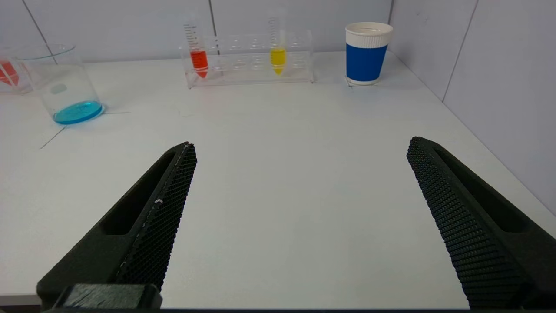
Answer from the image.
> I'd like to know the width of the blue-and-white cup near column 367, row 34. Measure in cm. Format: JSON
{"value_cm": 6.3}
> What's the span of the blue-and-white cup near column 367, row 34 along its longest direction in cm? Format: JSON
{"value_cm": 10.9}
